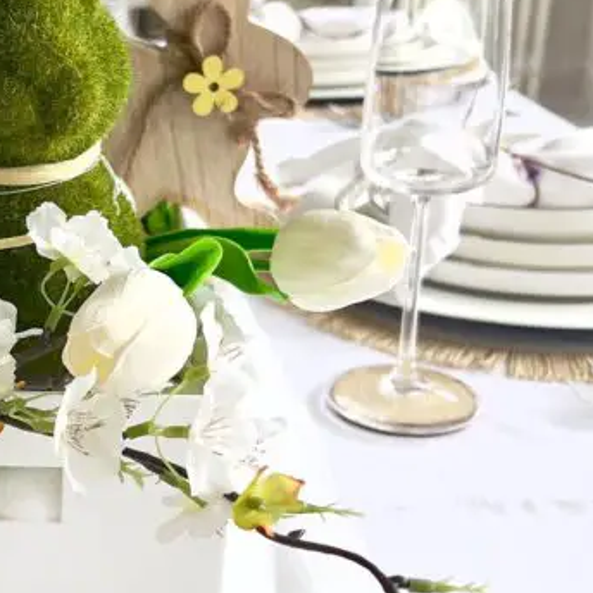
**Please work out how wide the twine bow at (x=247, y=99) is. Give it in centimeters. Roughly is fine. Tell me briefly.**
Looks like 6 centimetres.

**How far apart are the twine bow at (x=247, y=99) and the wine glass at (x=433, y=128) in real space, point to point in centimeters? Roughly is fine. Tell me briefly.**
The distance is about 8 centimetres.

